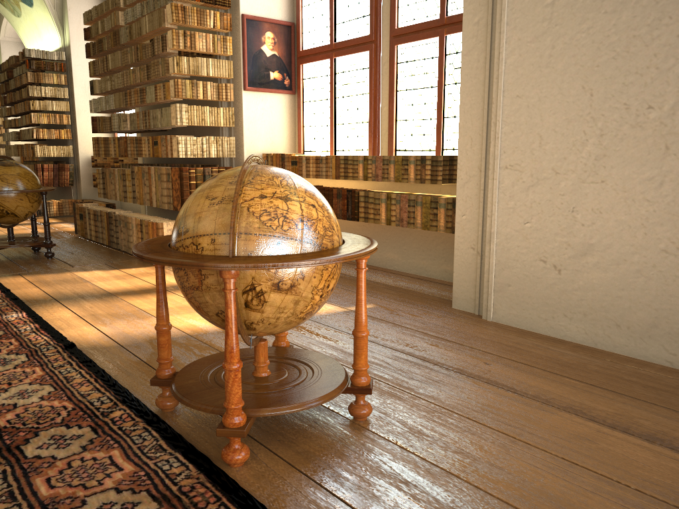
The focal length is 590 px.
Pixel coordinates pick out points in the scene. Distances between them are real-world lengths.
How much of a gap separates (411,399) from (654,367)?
183cm

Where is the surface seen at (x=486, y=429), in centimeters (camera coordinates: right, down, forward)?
(78, 87, 313)

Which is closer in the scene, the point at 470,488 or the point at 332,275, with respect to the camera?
the point at 470,488

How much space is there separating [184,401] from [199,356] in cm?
134

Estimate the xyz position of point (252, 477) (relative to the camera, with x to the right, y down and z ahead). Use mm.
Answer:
(-392, 957, 2663)

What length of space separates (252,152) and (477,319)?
14.8 feet

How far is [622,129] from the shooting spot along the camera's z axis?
4.12m

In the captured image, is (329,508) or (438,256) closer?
(329,508)

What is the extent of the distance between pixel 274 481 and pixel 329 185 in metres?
6.08

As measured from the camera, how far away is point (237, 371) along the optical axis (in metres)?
2.67

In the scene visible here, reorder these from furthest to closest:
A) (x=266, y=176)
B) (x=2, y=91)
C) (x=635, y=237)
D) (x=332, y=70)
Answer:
1. (x=2, y=91)
2. (x=332, y=70)
3. (x=635, y=237)
4. (x=266, y=176)

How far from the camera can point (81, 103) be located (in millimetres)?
14161

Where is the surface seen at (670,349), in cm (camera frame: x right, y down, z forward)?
(228, 57, 405)

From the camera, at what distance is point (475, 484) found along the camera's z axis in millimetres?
2613

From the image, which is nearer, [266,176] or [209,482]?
[209,482]

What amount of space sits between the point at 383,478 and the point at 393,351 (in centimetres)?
176

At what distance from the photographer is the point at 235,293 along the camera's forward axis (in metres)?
2.63

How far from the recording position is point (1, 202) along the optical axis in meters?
7.87

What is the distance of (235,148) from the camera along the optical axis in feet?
26.9

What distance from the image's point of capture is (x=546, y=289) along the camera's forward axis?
4734mm

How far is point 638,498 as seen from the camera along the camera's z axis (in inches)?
98.8

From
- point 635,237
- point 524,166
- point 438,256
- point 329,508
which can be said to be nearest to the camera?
point 329,508

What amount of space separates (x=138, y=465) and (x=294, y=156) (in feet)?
18.4
